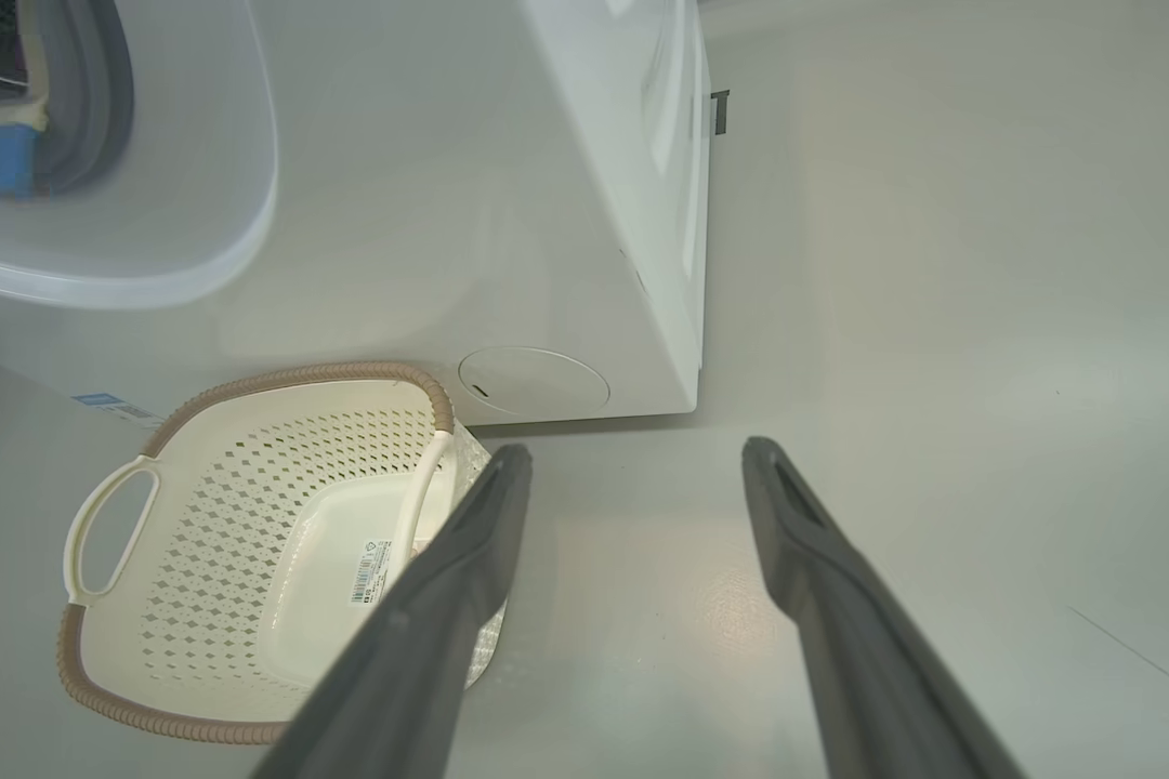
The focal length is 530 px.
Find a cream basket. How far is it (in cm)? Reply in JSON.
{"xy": [314, 463], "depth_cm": 48.0}
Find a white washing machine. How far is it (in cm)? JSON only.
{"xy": [401, 185], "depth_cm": 22.5}
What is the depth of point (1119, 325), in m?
0.356
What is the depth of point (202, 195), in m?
0.266
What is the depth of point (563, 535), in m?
0.406
